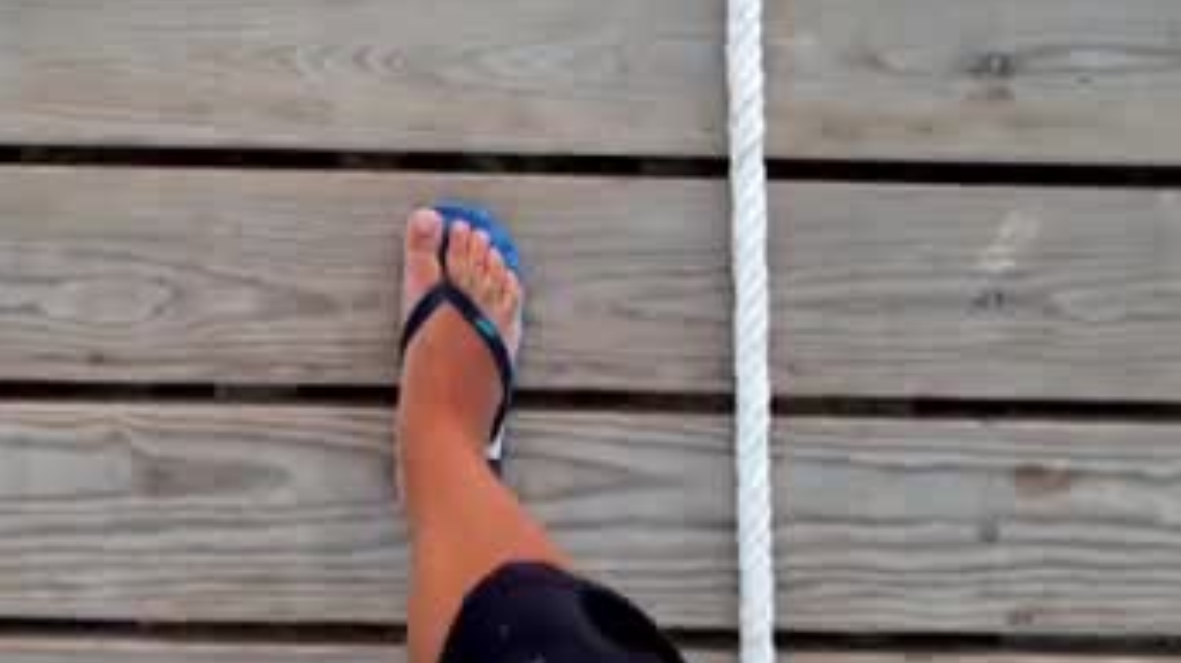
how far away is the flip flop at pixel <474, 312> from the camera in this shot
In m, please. 1.98m.
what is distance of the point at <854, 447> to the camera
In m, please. 2.04m.
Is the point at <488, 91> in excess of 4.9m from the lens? Nope.
